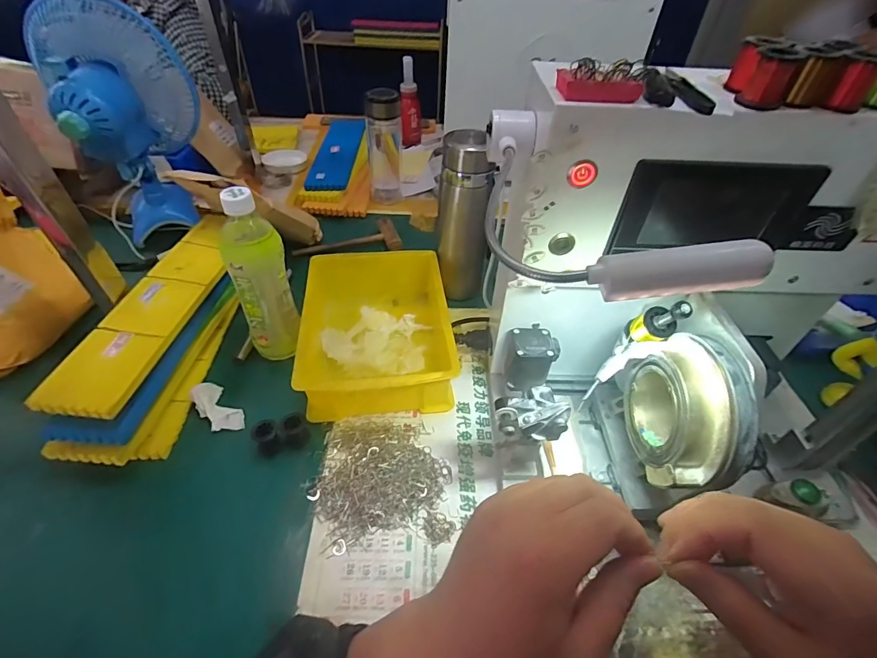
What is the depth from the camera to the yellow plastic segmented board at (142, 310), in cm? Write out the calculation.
Edges: (221, 217), (33, 411)
Physical size across the view ≈ 32.5 cm
Size in pixels = √((221 − 33)² + (411 − 217)²) = 270 px
Focal length ≈ 420 px
Depth = focal length × physical size ÷ size in pixels = 420 × 32.5 ÷ 270 = 50.6 cm
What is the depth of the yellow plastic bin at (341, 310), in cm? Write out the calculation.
Edges: (373, 252), (373, 414)
Physical size across the view ≈ 21.1 cm
Size in pixels = 414 − 252 = 162 px
Depth = focal length × physical size ÷ size in pixels = 420 × 21.1 ÷ 162 = 54.7 cm
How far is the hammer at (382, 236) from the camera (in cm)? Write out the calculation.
Edges: (292, 252), (402, 246)
Physical size across the view ≈ 19.5 cm
Size in pixels = √((402 − 292)² + (252 − 246)²) = 110 px
Depth = focal length × physical size ÷ size in pixels = 420 × 19.5 ÷ 110 = 74.5 cm
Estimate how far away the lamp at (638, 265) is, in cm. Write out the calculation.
Edges: (490, 118), (768, 275)
Physical size across the view ≈ 20.2 cm
Size in pixels = √((768 − 490)² + (275 − 118)²) = 319 px
Depth = focal length × physical size ÷ size in pixels = 420 × 20.2 ÷ 319 = 26.6 cm
